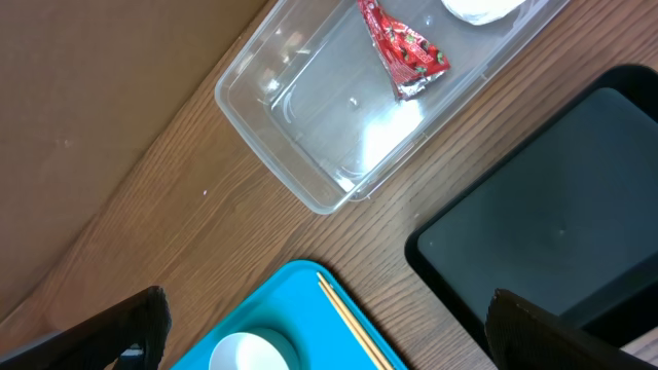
[request] Tell me how far into the scene pixel <249, 115> sits, measured from the camera. Use a full sentence.
[reply] The range from the camera to pixel <249, 115> is 39.8 cm.
[request] how much further is pixel <120, 174> than pixel <364, 120> from the cam
Use a full sentence.
[reply] The range offset of pixel <120, 174> beyond pixel <364, 120> is 10.6 cm.
[request] What's the camera depth reading for pixel <167, 210>? Use a full sentence.
[reply] Relative to the camera, pixel <167, 210> sits at a depth of 50.9 cm.
[request] Is the distance from the camera to pixel <210, 323> smaller than the distance from the camera to pixel <23, 118>?
[reply] no
